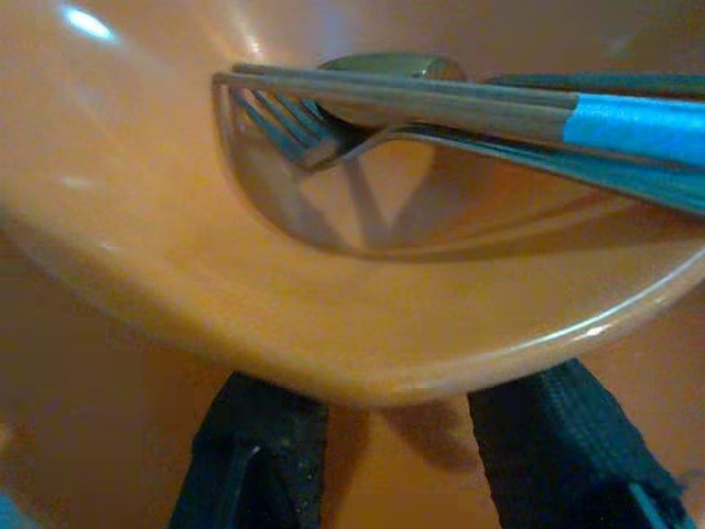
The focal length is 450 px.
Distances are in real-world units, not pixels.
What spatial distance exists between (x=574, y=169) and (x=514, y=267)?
0.019 m

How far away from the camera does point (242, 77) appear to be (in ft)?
0.386

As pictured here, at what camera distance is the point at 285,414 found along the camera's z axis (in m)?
0.062

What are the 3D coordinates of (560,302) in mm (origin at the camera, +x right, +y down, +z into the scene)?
(28, 5, 61)

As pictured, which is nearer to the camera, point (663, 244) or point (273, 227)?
point (663, 244)

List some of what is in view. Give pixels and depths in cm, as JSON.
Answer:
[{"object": "shiny metal fork", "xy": [289, 130], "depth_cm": 12.4}]

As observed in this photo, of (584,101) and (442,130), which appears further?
(442,130)

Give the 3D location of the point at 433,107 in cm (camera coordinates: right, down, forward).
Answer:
(1.5, -3.1, 8.7)

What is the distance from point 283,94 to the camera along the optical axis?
4.30 inches

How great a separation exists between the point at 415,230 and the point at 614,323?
0.209 ft

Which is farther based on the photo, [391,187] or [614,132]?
[391,187]

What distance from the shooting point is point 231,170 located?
0.388 ft

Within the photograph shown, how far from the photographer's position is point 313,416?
0.218 ft

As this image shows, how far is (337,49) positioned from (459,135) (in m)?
0.070

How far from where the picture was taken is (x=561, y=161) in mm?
75

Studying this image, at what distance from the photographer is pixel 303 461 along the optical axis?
0.064m

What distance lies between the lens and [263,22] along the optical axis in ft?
0.445
